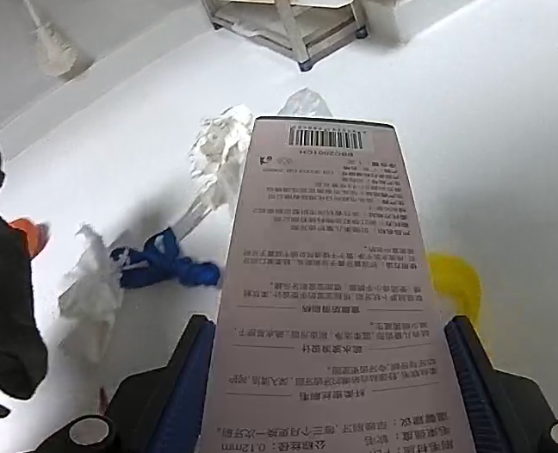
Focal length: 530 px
Q1. what is distance of the spot at pixel column 478, row 275 to the camera
Give it in centimeters.
A1. 27.5 cm

Q2. what is distance of the spot at pixel column 137, row 97 to the camera
Give it in centimeters.
A2. 57.0 cm

Q3. what is distance of the spot at pixel column 109, row 133 to the camera
Give it in centimeters.
A3. 53.3 cm

Q4. what is distance of the spot at pixel column 505, row 308 to the camera
Give it in centimeters.
A4. 25.5 cm

Q5. what is distance of the spot at pixel column 328, row 220 to the camera
Give it in centimeters.
A5. 14.3 cm

Q6. what is distance of the spot at pixel column 534, row 56 to the camera
Give it in centimeters.
A6. 38.8 cm

Q7. How far back from the lens is the spot at pixel column 325, row 201 (centimeters)?
A7. 14.8 cm

Q8. Not the pixel distance, the real one: how far is the spot at pixel column 109, row 133 from the spot at pixel column 325, row 201 (centimeters)?
A8. 43.9 cm

